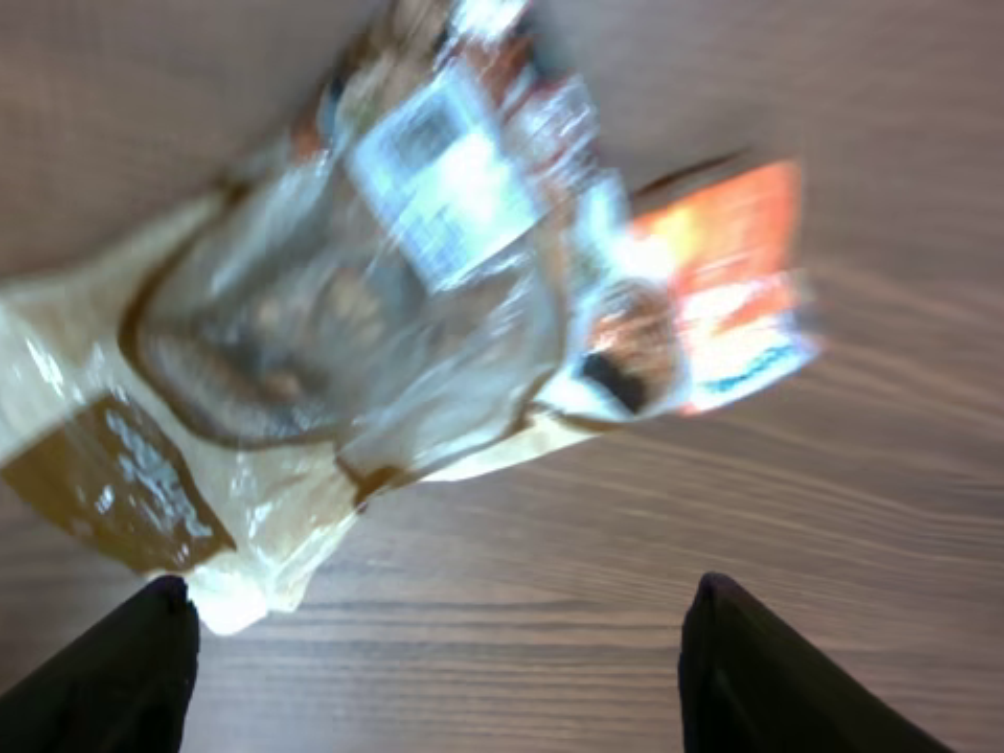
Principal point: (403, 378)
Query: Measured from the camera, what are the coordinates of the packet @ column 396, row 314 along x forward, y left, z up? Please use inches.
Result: (8.3, 0.1, 0.8)
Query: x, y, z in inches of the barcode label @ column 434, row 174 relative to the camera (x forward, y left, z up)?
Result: (7.7, -0.3, 2.3)
